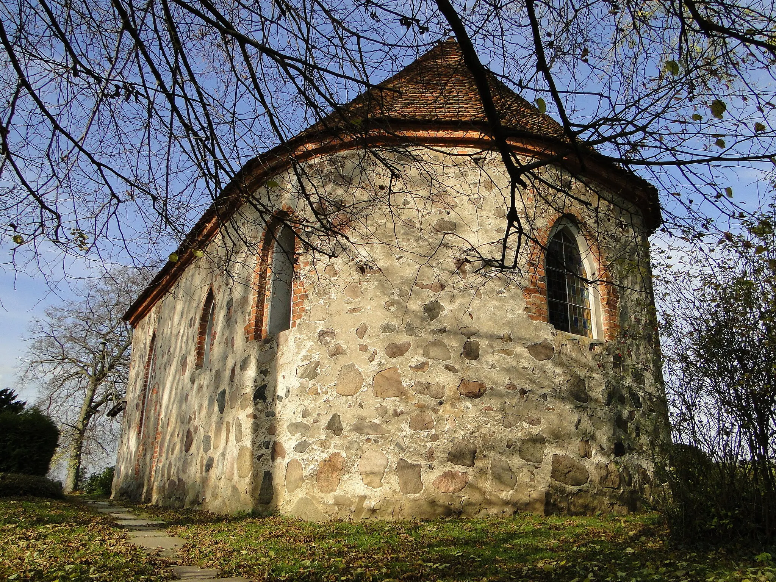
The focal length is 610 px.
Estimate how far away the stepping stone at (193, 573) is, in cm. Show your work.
Edges: (173, 573), (220, 571)
Real span ~ 34.0 cm
Apparent span = sqrt((220 - 173)**2 + (573 - 571)**2) = 47 px
Distance from the camera = focal length * real span / apparent span = 610 * 34.0 / 47 = 441.3 cm
